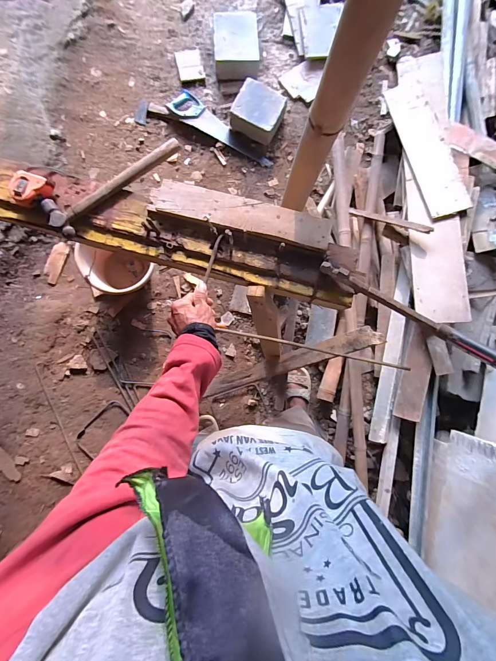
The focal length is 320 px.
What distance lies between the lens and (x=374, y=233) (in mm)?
1420

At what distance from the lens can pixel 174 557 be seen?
11.4cm

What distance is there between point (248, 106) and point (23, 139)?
3.377 ft

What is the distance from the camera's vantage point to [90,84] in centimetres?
155.4

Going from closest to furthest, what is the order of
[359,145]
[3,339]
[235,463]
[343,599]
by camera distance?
[343,599] → [235,463] → [3,339] → [359,145]

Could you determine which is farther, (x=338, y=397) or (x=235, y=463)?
(x=338, y=397)

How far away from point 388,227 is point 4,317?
5.688 ft

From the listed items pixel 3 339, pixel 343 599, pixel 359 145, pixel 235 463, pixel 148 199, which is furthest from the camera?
pixel 359 145

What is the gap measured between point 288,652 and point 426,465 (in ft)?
4.647

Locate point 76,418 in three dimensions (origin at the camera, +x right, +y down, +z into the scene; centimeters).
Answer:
(-73.7, 38.0, 136.9)

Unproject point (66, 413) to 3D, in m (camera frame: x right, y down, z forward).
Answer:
(-0.777, 0.357, 1.366)

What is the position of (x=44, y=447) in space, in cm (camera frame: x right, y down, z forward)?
(-87.8, 50.4, 137.7)

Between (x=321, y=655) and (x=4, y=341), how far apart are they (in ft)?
5.543

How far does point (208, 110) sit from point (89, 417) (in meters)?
1.553

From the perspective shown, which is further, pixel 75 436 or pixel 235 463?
pixel 75 436

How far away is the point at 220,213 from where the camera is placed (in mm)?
585

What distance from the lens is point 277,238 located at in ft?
1.914

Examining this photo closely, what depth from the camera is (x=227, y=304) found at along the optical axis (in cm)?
147.9

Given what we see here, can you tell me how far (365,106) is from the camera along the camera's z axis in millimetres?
1653

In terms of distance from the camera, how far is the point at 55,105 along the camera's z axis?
4.943ft

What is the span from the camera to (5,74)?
1.525m

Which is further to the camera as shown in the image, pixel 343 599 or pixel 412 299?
pixel 412 299

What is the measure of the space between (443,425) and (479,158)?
1.170m
